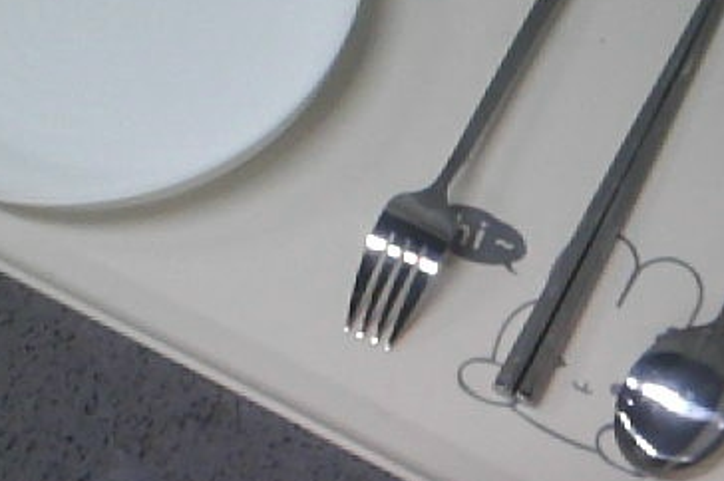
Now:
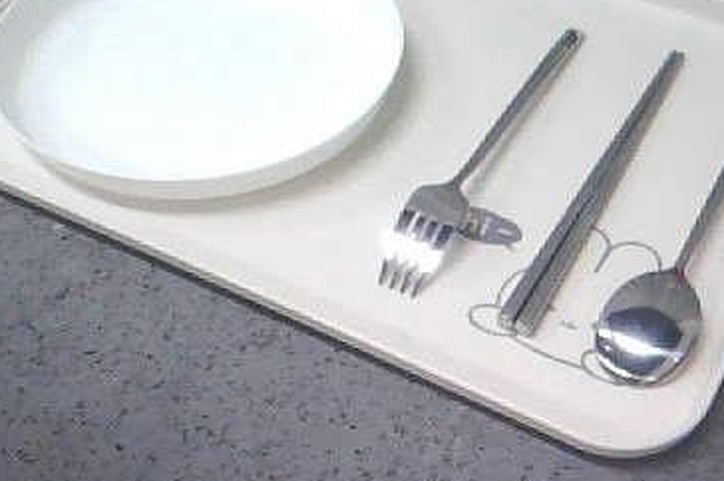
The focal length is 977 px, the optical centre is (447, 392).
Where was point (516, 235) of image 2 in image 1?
[518, 250]
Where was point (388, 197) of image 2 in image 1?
[356, 193]
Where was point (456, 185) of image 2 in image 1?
[441, 188]
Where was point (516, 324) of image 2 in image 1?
[516, 394]
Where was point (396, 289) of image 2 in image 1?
[368, 337]
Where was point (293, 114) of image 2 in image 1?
[229, 61]
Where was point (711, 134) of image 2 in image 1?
out of view
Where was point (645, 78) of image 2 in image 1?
out of view
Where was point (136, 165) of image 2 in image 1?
[31, 151]
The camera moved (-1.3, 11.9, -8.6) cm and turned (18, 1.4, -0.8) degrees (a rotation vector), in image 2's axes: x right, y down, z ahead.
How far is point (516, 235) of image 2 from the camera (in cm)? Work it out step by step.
Match in image 1: (518, 250)
Lens distortion: small
With the camera's turn undone = (518, 250) rotated by (-18, -1.4, 0.8) degrees = (494, 560)
Parallax in y = 560 - 235 = 325 px
Pixels from centre = 560 - 392 = 168 px
Depth = (focal length * move down - pixels from centre * move ahead) / parallax = (977 * 11.9 - 168 * (-8.6)) / 325 = (11626.3 - (-1444.8)) / 325 = 13071.1 / 325 = 40.2 cm
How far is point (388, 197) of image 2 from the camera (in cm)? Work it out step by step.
Match in image 1: (356, 193)
Lens distortion: small
With the camera's turn undone = (356, 193) rotated by (-18, -1.4, 0.8) degrees = (334, 502)
Parallax in y = 502 - 197 = 305 px
Pixels from centre = 502 - 392 = 110 px
Depth = (focal length * move down - pixels from centre * move ahead) / parallax = (977 * 11.9 - 110 * (-8.6)) / 305 = (11626.3 - (-946)) / 305 = 12572.3 / 305 = 41.2 cm
